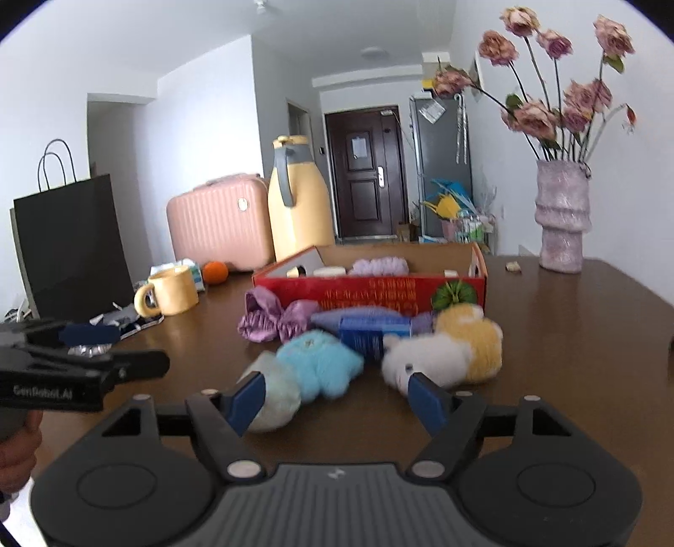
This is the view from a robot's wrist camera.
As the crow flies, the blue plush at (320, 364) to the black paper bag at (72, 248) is 578 mm.
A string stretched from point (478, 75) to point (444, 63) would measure 1675 mm.
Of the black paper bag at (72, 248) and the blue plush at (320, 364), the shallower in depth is the blue plush.
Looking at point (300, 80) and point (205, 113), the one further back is point (300, 80).
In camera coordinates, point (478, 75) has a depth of 1593 mm.
